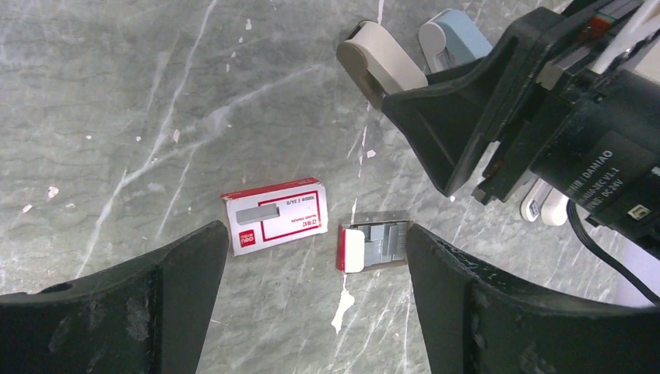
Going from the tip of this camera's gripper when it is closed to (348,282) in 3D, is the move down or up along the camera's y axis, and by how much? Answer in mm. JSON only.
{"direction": "down", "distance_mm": 60}

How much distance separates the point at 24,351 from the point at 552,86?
0.523 feet

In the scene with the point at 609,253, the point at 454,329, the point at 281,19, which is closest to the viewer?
the point at 454,329

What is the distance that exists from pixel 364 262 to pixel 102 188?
0.185 m

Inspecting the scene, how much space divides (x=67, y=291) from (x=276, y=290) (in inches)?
7.20

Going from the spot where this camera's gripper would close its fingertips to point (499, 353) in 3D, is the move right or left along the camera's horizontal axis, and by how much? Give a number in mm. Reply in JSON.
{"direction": "right", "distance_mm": 41}

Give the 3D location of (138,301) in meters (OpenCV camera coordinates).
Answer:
(-0.046, 0.027, 0.080)

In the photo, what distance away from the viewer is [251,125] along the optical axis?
22.0 cm

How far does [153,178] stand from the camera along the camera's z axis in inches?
7.69

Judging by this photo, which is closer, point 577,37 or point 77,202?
point 577,37

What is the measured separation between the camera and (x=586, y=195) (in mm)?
145

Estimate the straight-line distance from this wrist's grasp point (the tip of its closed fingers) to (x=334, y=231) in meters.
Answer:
0.118

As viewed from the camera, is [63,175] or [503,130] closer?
[503,130]

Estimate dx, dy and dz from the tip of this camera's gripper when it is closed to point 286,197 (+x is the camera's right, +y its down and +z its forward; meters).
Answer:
(-0.022, -0.012, 0.074)

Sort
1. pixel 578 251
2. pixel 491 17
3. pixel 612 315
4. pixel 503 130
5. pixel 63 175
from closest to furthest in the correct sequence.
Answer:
pixel 612 315, pixel 503 130, pixel 63 175, pixel 491 17, pixel 578 251

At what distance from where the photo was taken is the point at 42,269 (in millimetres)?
175

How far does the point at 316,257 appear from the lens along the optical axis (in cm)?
26.1

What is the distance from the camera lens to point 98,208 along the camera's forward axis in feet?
0.602

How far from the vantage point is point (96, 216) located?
0.184 meters

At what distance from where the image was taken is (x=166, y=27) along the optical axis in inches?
7.39

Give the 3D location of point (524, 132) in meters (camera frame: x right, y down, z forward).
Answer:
(0.084, -0.024, 0.143)

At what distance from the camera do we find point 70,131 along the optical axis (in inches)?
6.79

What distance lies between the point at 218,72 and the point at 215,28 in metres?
0.025

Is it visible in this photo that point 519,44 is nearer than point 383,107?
Yes

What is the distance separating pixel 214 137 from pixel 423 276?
0.496 ft

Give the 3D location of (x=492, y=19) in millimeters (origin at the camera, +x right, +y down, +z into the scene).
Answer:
(160, -165, 326)

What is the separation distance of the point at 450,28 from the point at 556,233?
1.133 ft
